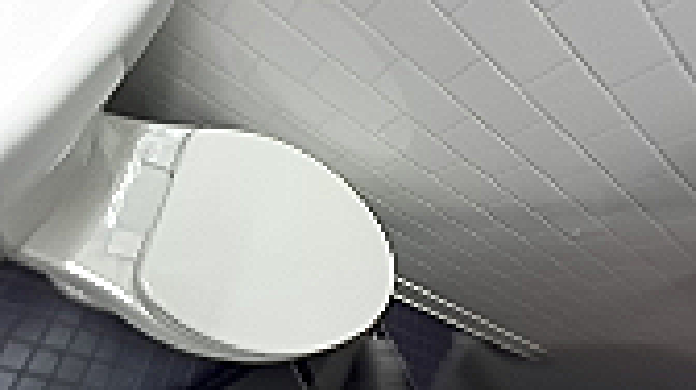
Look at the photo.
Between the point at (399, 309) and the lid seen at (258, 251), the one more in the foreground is the lid seen at (258, 251).
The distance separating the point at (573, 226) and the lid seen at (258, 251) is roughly 649 mm.
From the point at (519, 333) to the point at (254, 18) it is 1491 mm.
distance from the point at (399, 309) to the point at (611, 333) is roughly 714 mm
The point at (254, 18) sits 521 mm from the camera.
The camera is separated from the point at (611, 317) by 1145 mm.
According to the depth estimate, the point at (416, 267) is 1146 mm from the camera.
